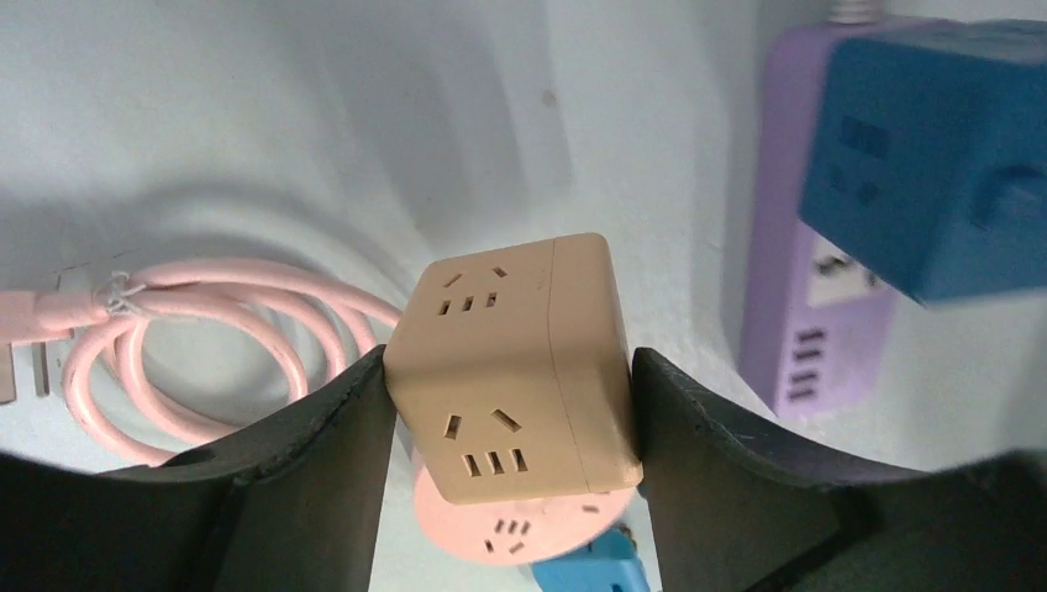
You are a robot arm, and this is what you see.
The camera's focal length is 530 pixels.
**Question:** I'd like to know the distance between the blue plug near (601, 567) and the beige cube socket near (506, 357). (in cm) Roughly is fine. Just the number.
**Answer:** 21

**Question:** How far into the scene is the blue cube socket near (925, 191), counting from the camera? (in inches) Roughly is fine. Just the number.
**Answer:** 5

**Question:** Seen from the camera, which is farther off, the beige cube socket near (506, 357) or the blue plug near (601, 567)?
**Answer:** blue plug

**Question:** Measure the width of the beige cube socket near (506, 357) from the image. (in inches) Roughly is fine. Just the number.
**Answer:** 2

